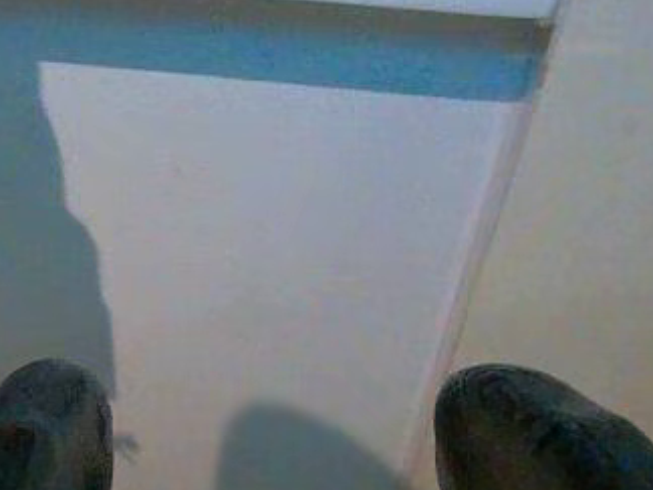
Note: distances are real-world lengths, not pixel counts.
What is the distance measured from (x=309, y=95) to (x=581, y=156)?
0.243 ft

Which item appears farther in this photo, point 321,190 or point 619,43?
point 321,190

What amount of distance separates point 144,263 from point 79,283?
1.54 inches

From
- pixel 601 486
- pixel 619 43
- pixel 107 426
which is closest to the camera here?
pixel 601 486

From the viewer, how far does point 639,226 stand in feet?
0.793

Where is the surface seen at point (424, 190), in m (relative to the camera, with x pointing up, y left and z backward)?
(0.016, -0.028, -0.253)

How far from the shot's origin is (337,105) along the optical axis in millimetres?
236

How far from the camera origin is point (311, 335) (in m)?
0.323

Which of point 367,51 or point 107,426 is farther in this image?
point 367,51

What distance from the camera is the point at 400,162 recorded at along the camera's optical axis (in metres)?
0.247

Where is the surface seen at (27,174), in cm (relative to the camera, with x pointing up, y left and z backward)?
(2.6, 10.8, -28.6)

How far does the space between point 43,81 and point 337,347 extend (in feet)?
0.494

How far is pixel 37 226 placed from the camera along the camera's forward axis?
306 millimetres

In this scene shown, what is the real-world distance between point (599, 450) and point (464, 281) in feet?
0.674

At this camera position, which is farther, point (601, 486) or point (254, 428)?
point (254, 428)

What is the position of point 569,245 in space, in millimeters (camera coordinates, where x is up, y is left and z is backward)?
(-1, -70, -252)

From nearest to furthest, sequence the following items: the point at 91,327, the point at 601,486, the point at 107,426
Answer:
1. the point at 601,486
2. the point at 107,426
3. the point at 91,327

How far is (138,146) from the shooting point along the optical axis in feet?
0.865

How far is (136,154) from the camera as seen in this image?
0.267 meters

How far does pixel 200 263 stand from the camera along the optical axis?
0.992 feet

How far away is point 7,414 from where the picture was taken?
0.076 m

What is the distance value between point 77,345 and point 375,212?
178mm

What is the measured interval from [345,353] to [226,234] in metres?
0.075
